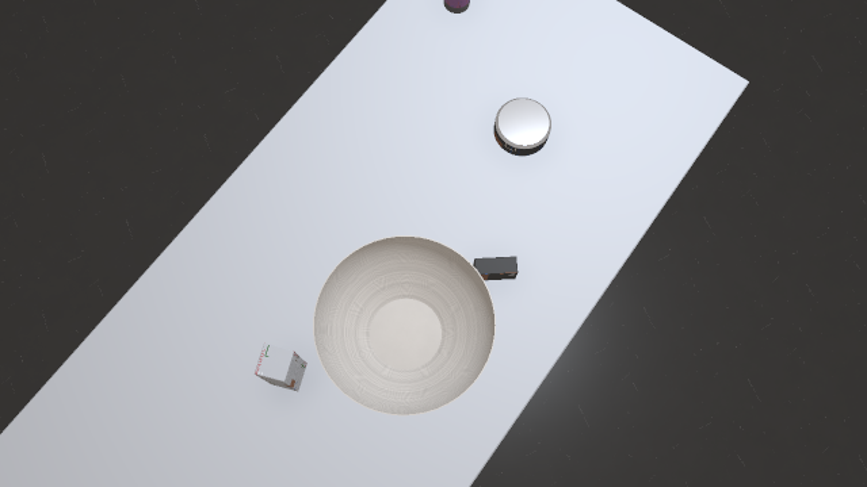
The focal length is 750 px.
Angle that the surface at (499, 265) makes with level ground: 2°
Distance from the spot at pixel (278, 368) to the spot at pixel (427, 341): 8.7 inches
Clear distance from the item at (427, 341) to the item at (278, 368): 1.0 inches
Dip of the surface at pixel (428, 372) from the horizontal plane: 35°
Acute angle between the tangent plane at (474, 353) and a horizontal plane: 51°
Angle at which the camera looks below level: 73°
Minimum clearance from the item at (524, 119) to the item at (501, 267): 6.7 inches
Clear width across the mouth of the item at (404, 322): 9.3 inches
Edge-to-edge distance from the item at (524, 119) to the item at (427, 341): 8.1 inches
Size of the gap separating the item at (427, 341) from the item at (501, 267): 1.0 inches
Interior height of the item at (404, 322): 3.2 inches
